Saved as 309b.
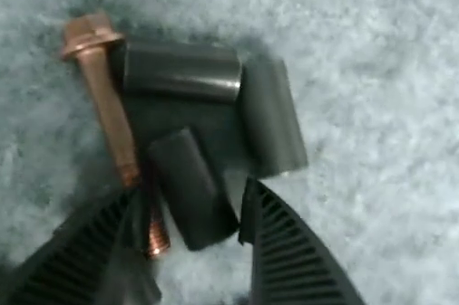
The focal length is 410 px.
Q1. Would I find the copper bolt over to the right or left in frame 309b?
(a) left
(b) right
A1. a

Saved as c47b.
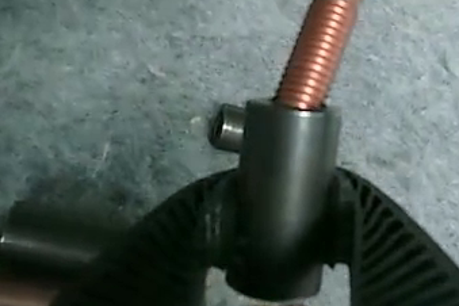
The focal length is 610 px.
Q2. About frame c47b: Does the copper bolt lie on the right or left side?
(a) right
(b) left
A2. a

